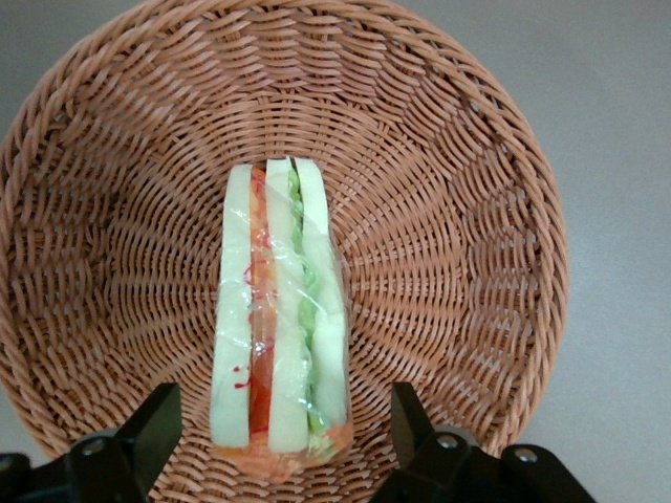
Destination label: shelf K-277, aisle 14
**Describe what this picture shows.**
A sandwich in clear wrapping lies in a round brown woven basket on a grey surface, with two black gripper fingers at the bottom edge.

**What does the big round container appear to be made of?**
Woven wicker

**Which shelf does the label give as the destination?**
The label gives shelf K-277.

**What distance separates the surface at (413, 149) from the camera? (Unit: mm)**
234 mm

**Say which is nearer to the lens: the surface at (138, 481) or the surface at (477, 215).**
the surface at (138, 481)

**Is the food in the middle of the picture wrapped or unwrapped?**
Wrapped

**What's the depth of the basket at (472, 210) in this frame? (Unit: mm)**
229 mm

**How far into the scene is the sandwich at (278, 335), counting from the camera? (Unit: mm)**
148 mm

